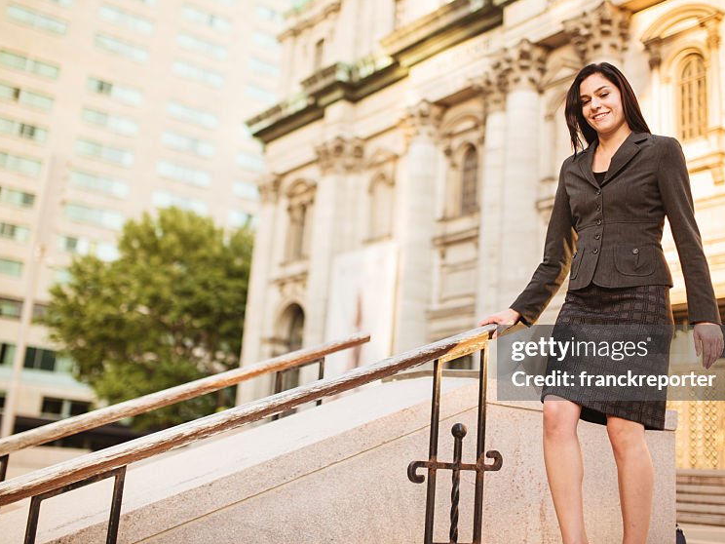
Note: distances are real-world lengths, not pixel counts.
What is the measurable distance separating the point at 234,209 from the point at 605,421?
54249mm

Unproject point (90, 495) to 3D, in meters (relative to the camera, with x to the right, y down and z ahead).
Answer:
(-1.59, 1.30, 4.60)

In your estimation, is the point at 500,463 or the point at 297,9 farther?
the point at 297,9

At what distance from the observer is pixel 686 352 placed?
48.2ft

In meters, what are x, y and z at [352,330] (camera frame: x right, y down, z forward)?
(-0.32, 1.89, 24.92)

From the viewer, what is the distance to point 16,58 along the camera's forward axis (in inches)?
1954

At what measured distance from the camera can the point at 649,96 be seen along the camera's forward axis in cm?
1801

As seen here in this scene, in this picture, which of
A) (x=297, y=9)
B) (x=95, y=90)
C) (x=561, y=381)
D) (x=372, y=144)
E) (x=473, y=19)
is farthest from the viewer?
(x=95, y=90)

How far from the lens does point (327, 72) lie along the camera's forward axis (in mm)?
28735

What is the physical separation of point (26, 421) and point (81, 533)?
153ft

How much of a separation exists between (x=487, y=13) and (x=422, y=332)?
9606mm

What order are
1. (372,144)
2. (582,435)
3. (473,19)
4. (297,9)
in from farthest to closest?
(297,9) → (372,144) → (473,19) → (582,435)

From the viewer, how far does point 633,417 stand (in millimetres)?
2891

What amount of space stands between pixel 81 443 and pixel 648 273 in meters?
43.5

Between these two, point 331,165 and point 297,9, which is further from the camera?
point 297,9

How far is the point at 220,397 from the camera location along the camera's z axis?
31024 mm

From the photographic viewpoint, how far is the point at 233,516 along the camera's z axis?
3.47 meters

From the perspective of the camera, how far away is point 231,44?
57.5 metres

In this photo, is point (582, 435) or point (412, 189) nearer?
point (582, 435)

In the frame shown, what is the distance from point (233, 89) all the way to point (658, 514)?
183ft

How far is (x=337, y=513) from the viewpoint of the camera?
3.72 meters

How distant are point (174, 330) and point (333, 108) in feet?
37.8

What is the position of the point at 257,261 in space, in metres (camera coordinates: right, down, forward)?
(-4.30, -0.42, 32.13)
